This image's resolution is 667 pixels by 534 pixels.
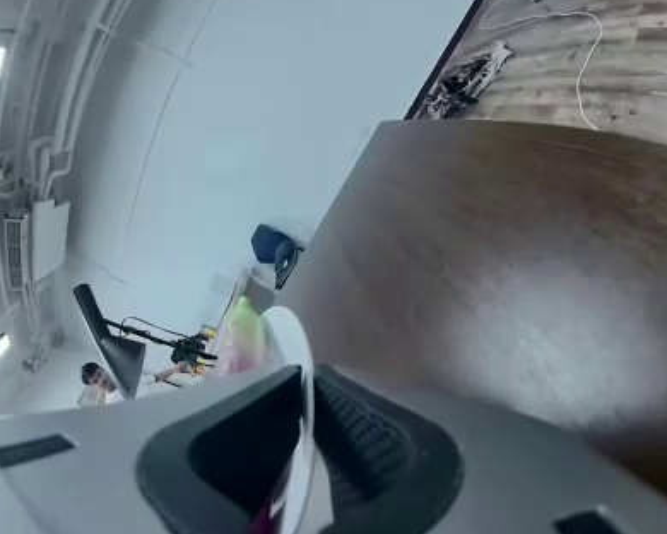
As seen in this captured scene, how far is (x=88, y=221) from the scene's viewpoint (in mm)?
2302

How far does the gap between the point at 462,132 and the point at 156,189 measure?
9.497 ft

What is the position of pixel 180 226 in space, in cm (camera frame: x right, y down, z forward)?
(-164.9, -41.7, 249.6)

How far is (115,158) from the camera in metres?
2.047

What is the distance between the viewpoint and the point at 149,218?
7.900 ft

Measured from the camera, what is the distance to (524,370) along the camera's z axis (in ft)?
0.492

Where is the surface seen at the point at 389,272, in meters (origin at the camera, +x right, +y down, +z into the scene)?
(0.073, 0.008, 0.337)

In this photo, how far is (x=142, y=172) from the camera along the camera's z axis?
2.168m

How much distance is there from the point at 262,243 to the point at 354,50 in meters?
2.059

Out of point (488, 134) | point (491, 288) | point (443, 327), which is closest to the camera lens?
point (491, 288)

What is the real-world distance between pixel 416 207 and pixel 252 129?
7.649ft

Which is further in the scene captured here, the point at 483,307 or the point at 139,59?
the point at 139,59

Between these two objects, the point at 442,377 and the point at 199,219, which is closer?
the point at 442,377

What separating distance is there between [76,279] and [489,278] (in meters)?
4.400

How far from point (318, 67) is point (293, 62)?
0.776ft

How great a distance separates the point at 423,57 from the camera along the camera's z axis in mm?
1930

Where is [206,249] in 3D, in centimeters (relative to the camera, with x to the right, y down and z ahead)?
(-140.2, -18.5, 264.9)

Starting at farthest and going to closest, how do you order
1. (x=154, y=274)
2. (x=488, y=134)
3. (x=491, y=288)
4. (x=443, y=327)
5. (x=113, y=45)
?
(x=154, y=274) → (x=113, y=45) → (x=488, y=134) → (x=443, y=327) → (x=491, y=288)

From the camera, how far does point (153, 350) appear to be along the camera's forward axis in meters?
3.321

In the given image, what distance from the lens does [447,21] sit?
174.0 cm

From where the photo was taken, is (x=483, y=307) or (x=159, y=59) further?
(x=159, y=59)

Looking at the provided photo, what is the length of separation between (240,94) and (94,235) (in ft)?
7.937

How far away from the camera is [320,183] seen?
96.90 inches
